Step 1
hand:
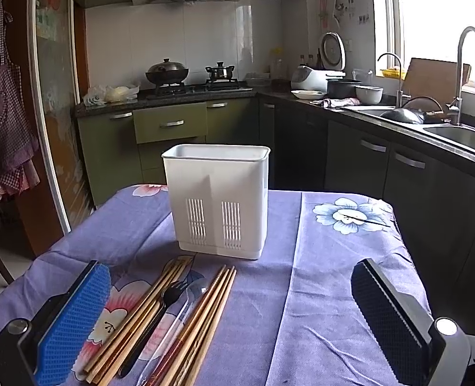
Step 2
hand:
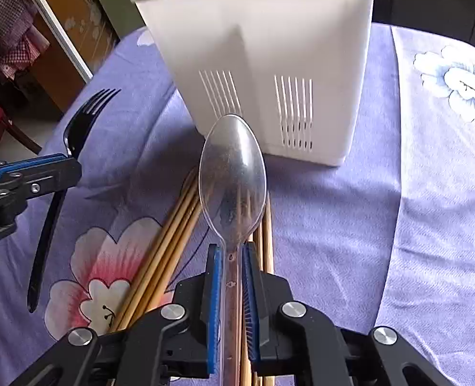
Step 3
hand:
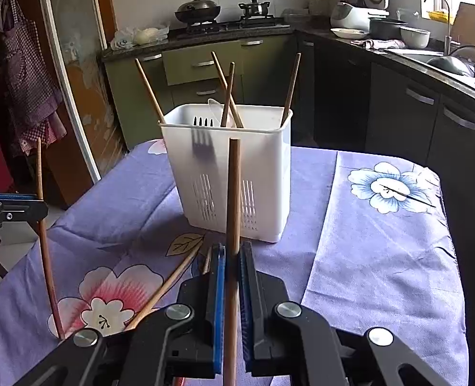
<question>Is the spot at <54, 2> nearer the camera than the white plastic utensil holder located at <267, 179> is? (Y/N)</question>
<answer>N</answer>
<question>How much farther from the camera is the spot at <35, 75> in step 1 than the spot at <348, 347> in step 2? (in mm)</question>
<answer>993 mm</answer>
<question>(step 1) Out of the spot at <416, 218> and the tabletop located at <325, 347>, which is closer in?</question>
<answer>the tabletop located at <325, 347></answer>
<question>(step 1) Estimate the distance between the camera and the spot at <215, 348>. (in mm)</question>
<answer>293 mm</answer>
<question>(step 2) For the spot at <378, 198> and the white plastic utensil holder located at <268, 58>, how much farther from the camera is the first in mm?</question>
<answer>60 mm</answer>
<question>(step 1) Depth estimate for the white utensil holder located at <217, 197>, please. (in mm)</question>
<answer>403 mm</answer>
